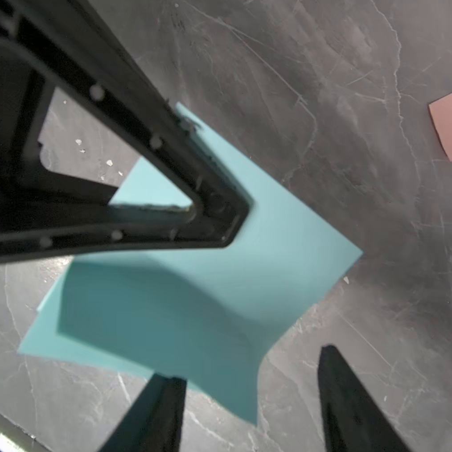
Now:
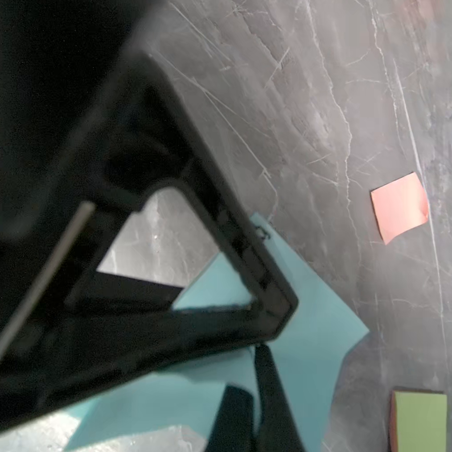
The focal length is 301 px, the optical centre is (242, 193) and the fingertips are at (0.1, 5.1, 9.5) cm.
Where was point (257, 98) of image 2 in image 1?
[285, 24]
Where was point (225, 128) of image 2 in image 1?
[255, 61]
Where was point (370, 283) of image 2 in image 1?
[433, 205]
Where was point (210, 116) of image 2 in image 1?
[238, 52]
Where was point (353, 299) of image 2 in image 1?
[412, 222]
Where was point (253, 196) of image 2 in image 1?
[290, 125]
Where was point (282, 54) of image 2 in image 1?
out of view
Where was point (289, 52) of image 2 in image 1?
out of view
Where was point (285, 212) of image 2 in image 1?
[327, 137]
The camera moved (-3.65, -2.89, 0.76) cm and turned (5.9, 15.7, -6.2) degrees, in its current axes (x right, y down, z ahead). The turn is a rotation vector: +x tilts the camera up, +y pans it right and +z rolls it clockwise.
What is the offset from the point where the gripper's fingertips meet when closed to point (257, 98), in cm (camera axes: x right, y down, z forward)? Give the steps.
In image 1: (285, 24)
Lens distortion: small
With the camera's turn undone = (285, 24) rotated by (-5.9, -15.7, 6.2) degrees = (217, 65)
Parallax in x = 217 - 257 = -40 px
Pixels from centre = 217 - 242 = -25 px
Depth = (focal length * move right - pixels from centre * move ahead) / parallax = (301 * (-3.65) - (-25) * 0.76) / (-40) = (-1098.65 - (-19)) / (-40) = -1079.65 / (-40) = 27.0 cm
Right of the camera ~ 1.3 cm
Down from the camera ~ -8.0 cm
Offset = (right, down, depth) - fingertips = (1.3, -8.0, 27.0) - (0.1, 5.1, 9.5) = (1.2, -13.1, 17.5) cm
Between the fingers? no
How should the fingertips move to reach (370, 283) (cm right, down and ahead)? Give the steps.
In image 1: (433, 205)
Lens distortion: small
With the camera's turn undone = (433, 205) rotated by (-5.9, -15.7, 6.2) degrees = (330, 247)
Parallax in x = 330 - 370 = -40 px
Pixels from centre = 330 - 242 = 88 px
Depth = (focal length * move right - pixels from centre * move ahead) / parallax = (301 * (-3.65) - 88 * 0.76) / (-40) = (-1098.65 - 66.88) / (-40) = -1165.53 / (-40) = 29.1 cm
Right of the camera ~ 12.4 cm
Down from the camera ~ 8.2 cm
Offset = (right, down, depth) - fingertips = (12.4, 8.2, 29.1) - (0.1, 5.1, 9.5) = (12.3, 3.1, 19.6) cm
Between the fingers? no
